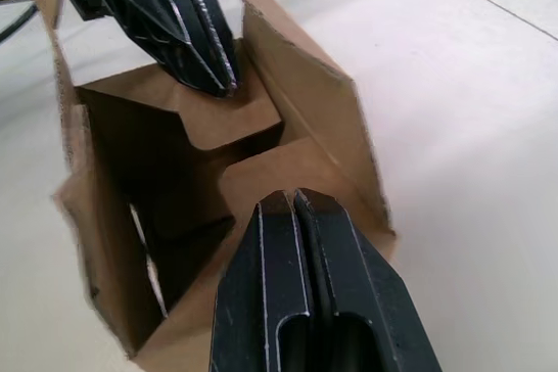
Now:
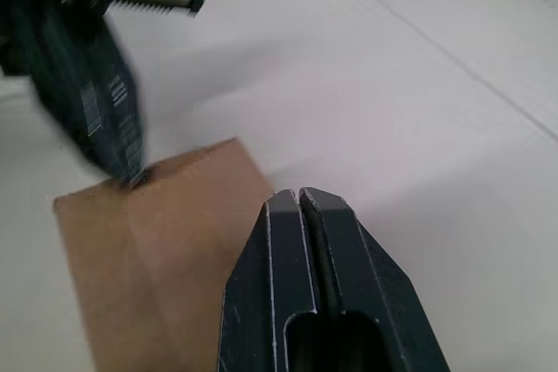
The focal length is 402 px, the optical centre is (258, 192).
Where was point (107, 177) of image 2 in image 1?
moved
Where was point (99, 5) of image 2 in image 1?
out of view
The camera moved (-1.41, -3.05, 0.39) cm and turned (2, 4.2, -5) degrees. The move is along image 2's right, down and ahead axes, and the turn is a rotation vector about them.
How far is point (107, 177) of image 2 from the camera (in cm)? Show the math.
In image 1: it moved, so can't triangulate
Depth ~ 11.9 cm
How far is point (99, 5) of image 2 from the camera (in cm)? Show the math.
In image 1: out of view, so can't triangulate
Depth ~ 14.5 cm
